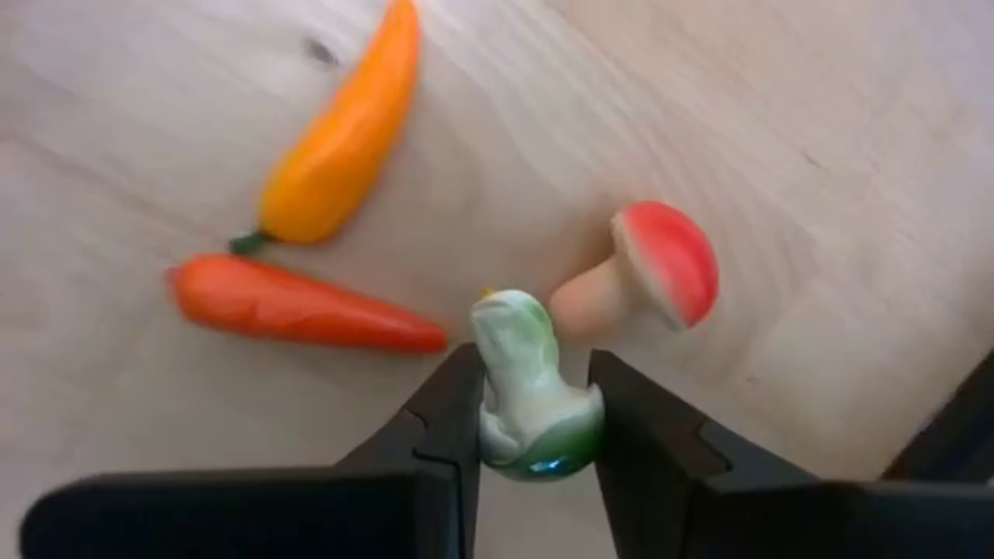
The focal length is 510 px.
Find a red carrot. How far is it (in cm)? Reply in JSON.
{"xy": [303, 305], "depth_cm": 9.4}
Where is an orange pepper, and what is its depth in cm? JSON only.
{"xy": [344, 148], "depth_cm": 8.8}
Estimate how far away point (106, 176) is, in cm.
9.3
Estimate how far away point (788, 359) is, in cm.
12.2
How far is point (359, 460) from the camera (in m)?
0.061
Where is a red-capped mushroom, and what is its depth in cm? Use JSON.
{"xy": [653, 270], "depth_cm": 9.1}
